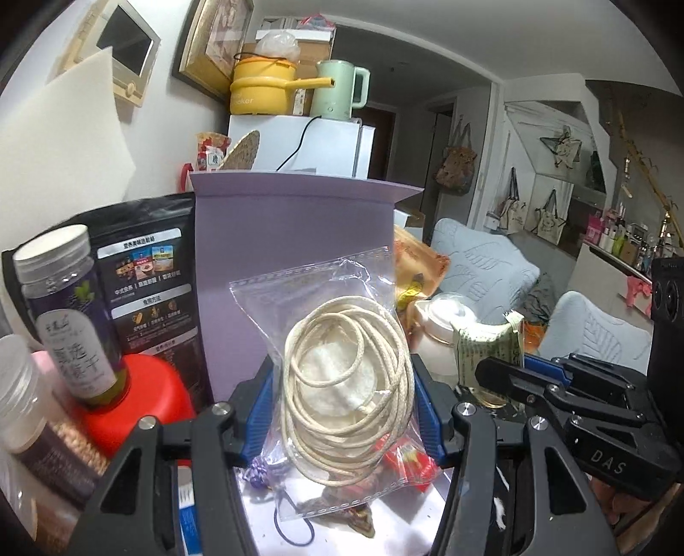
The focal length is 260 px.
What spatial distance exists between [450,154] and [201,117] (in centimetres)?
202.6

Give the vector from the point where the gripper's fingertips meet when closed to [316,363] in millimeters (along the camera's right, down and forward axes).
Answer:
(-10, -4, -25)

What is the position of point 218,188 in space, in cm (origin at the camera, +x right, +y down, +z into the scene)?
(-11.0, -9.1, 20.6)

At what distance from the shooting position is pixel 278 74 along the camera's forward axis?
0.618 meters

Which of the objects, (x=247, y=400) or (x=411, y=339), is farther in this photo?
(x=411, y=339)

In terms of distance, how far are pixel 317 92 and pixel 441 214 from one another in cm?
186.1

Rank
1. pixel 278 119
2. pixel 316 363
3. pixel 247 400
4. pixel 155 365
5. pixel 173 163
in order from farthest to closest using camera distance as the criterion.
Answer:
pixel 278 119 > pixel 173 163 > pixel 155 365 > pixel 316 363 > pixel 247 400

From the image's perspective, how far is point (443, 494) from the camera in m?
0.220

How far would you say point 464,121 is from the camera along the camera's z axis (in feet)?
5.835

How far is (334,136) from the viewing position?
0.792m

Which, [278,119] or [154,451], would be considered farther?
[278,119]

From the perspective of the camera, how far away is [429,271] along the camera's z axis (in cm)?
30.3

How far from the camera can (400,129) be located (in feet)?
10.419

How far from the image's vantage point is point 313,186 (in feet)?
0.776

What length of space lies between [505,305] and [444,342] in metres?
0.339

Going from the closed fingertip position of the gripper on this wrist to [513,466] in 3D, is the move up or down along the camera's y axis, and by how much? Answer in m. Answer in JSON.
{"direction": "down", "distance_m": 0.025}

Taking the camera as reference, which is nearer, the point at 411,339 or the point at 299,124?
the point at 411,339

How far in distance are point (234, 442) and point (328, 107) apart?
96.4 cm

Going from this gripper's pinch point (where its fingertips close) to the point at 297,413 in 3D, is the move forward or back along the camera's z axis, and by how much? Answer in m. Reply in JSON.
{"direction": "back", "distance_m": 0.036}

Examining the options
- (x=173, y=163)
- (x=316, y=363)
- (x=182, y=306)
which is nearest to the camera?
(x=316, y=363)

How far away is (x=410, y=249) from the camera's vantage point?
32.6cm

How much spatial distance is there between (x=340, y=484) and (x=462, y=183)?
2.244 m

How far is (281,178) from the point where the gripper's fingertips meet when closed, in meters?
0.163

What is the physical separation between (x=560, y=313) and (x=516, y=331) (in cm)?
44.7

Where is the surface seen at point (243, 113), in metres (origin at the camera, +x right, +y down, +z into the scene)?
(-0.325, -0.587, 0.687)

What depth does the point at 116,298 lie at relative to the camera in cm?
16.8

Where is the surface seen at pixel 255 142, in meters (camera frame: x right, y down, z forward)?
(-0.183, -0.314, 0.476)
